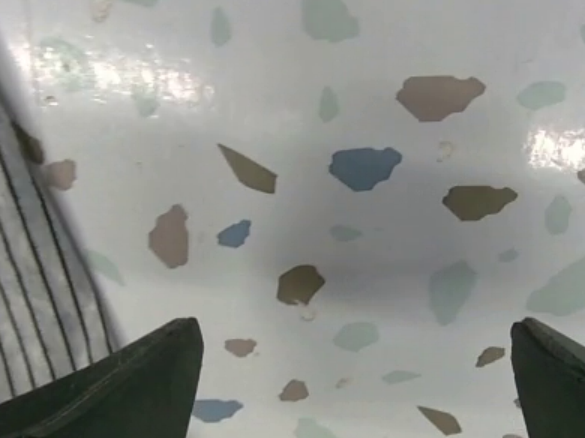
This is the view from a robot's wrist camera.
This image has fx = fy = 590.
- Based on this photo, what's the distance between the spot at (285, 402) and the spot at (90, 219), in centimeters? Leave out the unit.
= 8.5
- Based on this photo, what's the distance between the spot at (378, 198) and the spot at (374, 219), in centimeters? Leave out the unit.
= 0.6
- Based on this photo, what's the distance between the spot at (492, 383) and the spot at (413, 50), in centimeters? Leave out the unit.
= 10.8
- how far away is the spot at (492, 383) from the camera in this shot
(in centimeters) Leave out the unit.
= 18.2
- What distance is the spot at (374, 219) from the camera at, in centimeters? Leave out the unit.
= 16.3
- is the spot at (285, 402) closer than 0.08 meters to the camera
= No
